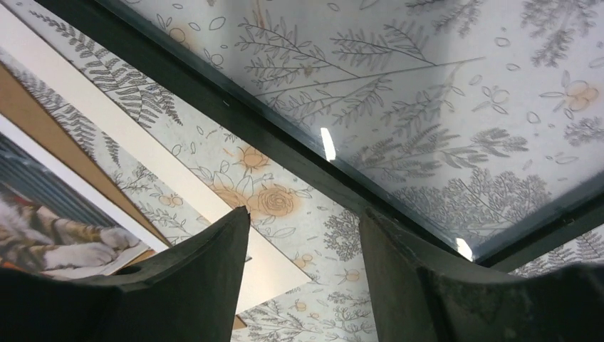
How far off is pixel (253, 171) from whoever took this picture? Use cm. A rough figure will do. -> 21 cm
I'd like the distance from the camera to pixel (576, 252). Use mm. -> 222 mm
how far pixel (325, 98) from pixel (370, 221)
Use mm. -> 86 mm
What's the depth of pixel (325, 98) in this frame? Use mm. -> 179 mm
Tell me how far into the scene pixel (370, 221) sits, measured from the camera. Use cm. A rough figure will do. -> 12 cm
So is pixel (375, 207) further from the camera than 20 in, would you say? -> No
